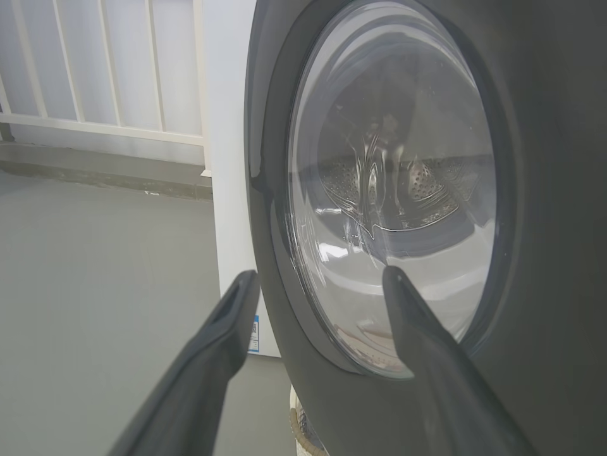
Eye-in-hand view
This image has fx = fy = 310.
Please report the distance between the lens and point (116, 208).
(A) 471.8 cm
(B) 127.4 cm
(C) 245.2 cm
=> (B) 127.4 cm
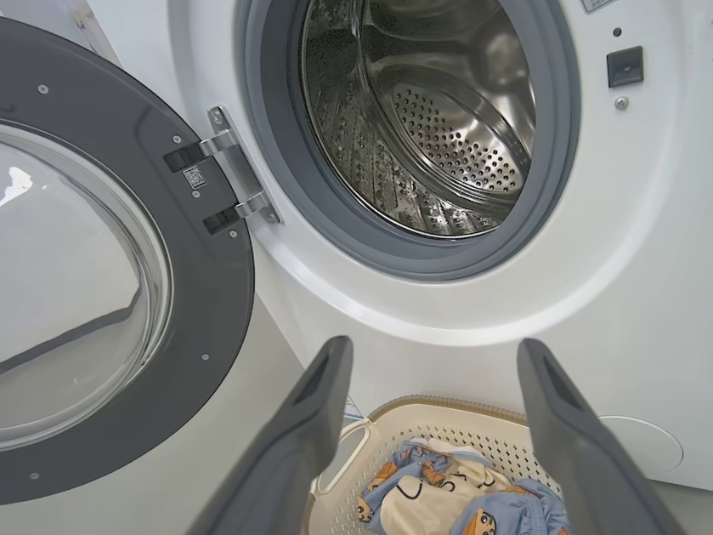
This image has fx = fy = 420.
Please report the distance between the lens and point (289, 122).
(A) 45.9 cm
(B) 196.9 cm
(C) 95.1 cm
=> (A) 45.9 cm
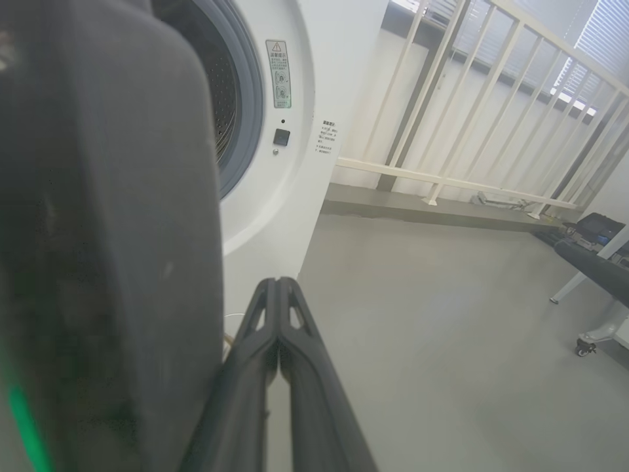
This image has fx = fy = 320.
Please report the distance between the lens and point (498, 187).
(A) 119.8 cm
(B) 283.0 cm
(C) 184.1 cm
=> (C) 184.1 cm
